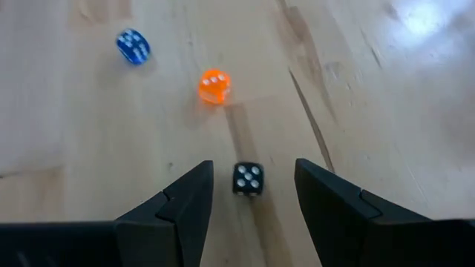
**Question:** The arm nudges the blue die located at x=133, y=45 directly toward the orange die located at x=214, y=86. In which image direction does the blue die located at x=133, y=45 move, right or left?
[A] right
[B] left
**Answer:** A

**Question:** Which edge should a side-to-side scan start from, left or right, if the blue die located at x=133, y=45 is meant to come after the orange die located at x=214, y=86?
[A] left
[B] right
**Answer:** B

